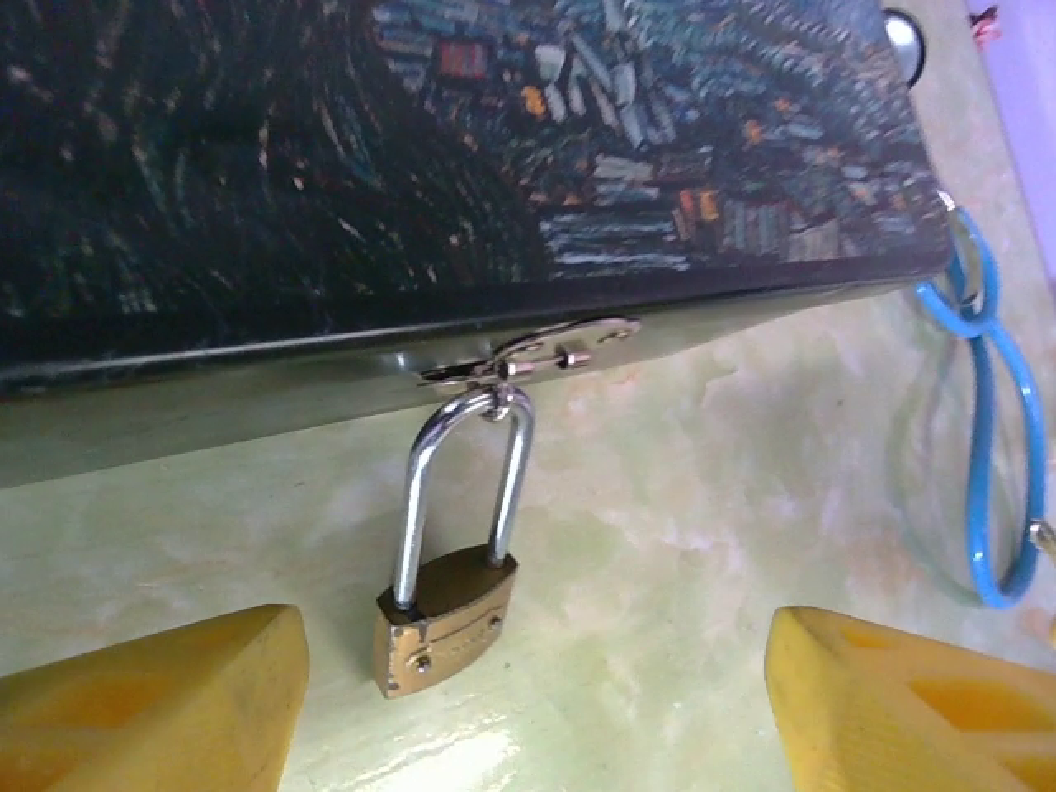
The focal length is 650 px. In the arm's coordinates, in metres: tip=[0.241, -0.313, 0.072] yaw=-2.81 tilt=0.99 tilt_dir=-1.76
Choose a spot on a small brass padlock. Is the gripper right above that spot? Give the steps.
Small brass padlock: at (446, 619)
Where the gripper would land: (423, 596)
Offset right in the image ≈ 0.005 m
Offset up in the image ≈ -0.005 m
Image right, in the arm's axes = (cos(yaw), sin(yaw)) = (cos(-2.81), sin(-2.81)) = (-0.946, -0.326)
Image up, in the arm's axes = (-sin(yaw), cos(yaw)) = (0.326, -0.946)
Move = offset right × image right + offset up × image up = 0.005 × (-0.946, -0.326) + (-0.005) × (0.326, -0.946) = (-0.006, 0.003) m
Goal = tip + move = (0.241, -0.313) + (-0.006, 0.003) = (0.235, -0.310) m
Length of the move = √((-0.006)² + 0.003²) = 0.007 m
Lined up (within 0.02 m)? 0.007 < 0.02, so yes
